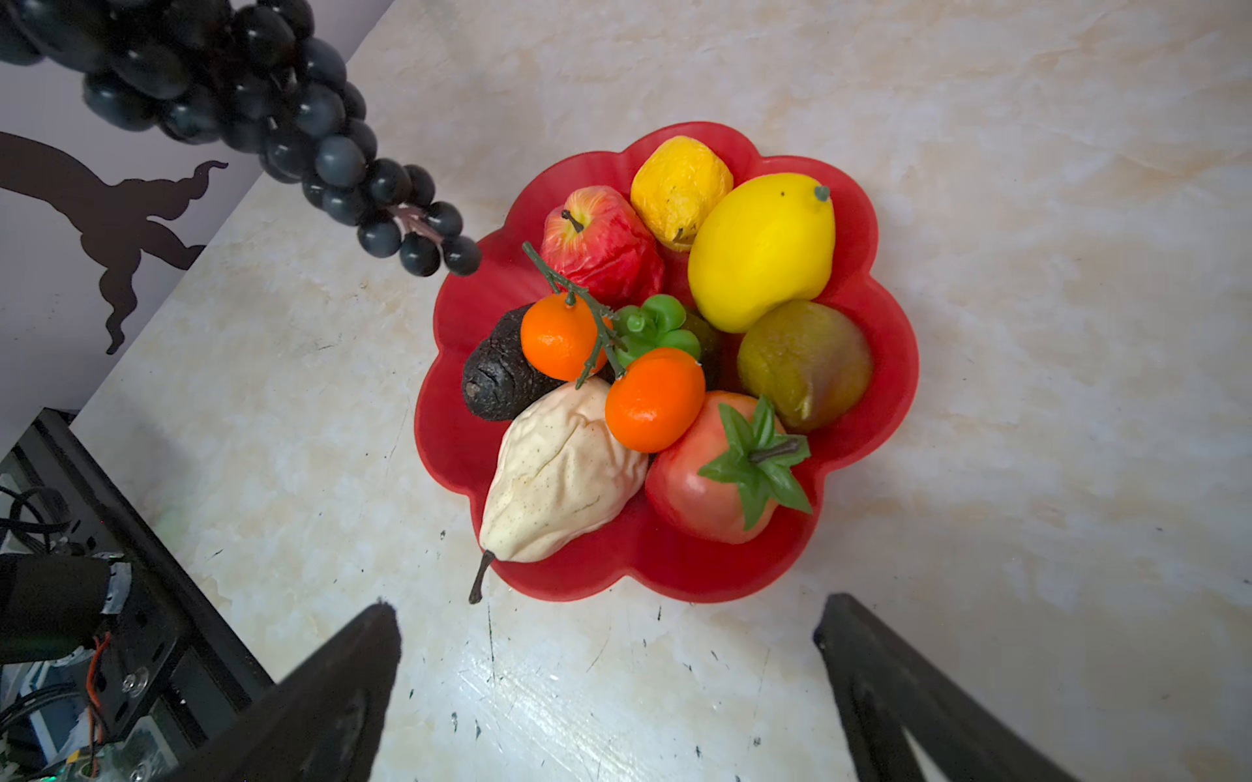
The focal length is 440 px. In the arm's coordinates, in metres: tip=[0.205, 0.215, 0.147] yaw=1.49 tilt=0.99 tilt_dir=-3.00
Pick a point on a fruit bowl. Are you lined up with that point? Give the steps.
Fruit bowl: pixel (698, 571)
Where the gripper would land if lowered straight down: (706, 627)
Error right in the image ≈ 0.006 m
Error up in the image ≈ 0.019 m
Image right, in the arm's axes = (cos(yaw), sin(yaw)) = (cos(1.49), sin(1.49)) = (0.081, 0.997)
Image up, in the arm's axes = (-sin(yaw), cos(yaw)) = (-0.997, 0.081)
Move = error right × image right + error up × image up = 0.006 × (0.081, 0.997) + 0.019 × (-0.997, 0.081) = (-0.018, 0.008) m
New position = tip + move = (0.205, 0.215) + (-0.018, 0.008) = (0.187, 0.223) m
Length of the move = √((-0.018)² + 0.008²) = 0.01970 m
Lined up (within 0.02 m)? 0.01970 < 0.02, so yes
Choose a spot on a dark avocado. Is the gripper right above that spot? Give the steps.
Dark avocado: pixel (502, 384)
Where the gripper would land if lowered straight down: (706, 627)
Error right in the image ≈ -0.081 m
Error up in the image ≈ 0.100 m
Image right, in the arm's axes = (cos(yaw), sin(yaw)) = (cos(1.49), sin(1.49)) = (0.081, 0.997)
Image up, in the arm's axes = (-sin(yaw), cos(yaw)) = (-0.997, 0.081)
Move = error right × image right + error up × image up = -0.081 × (0.081, 0.997) + 0.100 × (-0.997, 0.081) = (-0.106, -0.073) m
New position = tip + move = (0.205, 0.215) + (-0.106, -0.073) = (0.099, 0.142) m
Length of the move = √((-0.106)² + (-0.073)²) = 0.129 m
Lined up (within 0.02 m)? 0.129 ≥ 0.02, so no
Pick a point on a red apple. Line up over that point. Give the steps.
Red apple: pixel (597, 240)
Where the gripper would land if lowered straight down: (706, 627)
Error right in the image ≈ -0.030 m
Error up in the image ≈ 0.168 m
Image right, in the arm's axes = (cos(yaw), sin(yaw)) = (cos(1.49), sin(1.49)) = (0.081, 0.997)
Image up, in the arm's axes = (-sin(yaw), cos(yaw)) = (-0.997, 0.081)
Move = error right × image right + error up × image up = -0.030 × (0.081, 0.997) + 0.168 × (-0.997, 0.081) = (-0.170, -0.016) m
New position = tip + move = (0.205, 0.215) + (-0.170, -0.016) = (0.035, 0.199) m
Length of the move = √((-0.170)² + (-0.016)²) = 0.171 m
Lined up before the move (within 0.02 m)? 0.171 ≥ 0.02, so no
